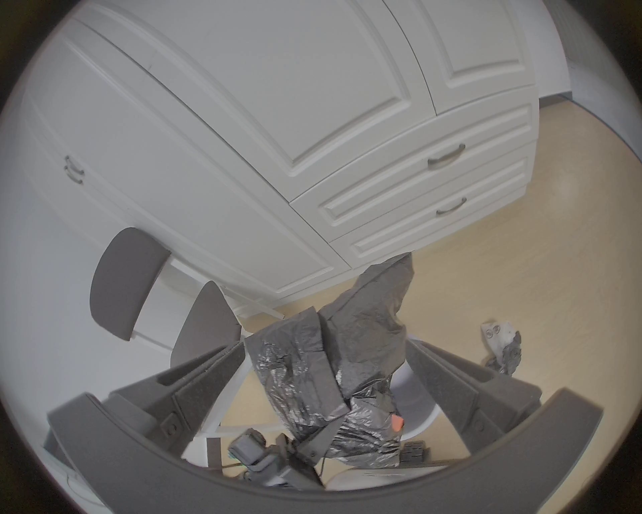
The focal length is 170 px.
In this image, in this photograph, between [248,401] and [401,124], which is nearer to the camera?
[401,124]

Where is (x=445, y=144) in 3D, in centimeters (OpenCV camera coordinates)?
(29.3, -26.4, 30.5)

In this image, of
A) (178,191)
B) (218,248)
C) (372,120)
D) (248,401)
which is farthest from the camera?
(248,401)

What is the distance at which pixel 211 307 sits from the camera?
0.43 meters

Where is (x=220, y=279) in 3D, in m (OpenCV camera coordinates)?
(-0.413, 0.090, 0.654)

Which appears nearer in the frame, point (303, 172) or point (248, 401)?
point (303, 172)

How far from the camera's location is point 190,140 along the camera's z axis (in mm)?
260

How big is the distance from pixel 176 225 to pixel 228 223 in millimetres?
176

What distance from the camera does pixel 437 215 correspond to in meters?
0.48

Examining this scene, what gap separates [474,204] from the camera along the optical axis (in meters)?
0.44

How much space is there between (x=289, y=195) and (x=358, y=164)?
176mm

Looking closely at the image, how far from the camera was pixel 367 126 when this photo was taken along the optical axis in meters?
0.29

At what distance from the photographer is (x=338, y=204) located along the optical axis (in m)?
0.43

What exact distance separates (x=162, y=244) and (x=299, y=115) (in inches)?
23.08

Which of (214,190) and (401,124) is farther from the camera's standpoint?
(214,190)

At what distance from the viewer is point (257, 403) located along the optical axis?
65.0 centimetres

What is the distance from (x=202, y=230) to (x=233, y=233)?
3.88 inches

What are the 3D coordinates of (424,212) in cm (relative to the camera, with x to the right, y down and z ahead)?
(31.8, -13.7, 47.0)

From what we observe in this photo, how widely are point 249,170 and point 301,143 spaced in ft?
0.42

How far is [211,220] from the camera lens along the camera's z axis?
428 millimetres

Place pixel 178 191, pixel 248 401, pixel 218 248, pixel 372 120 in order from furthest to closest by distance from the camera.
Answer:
pixel 248 401 > pixel 218 248 > pixel 178 191 > pixel 372 120

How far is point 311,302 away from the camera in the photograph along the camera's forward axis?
0.81 meters

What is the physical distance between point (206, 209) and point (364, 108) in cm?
43.9
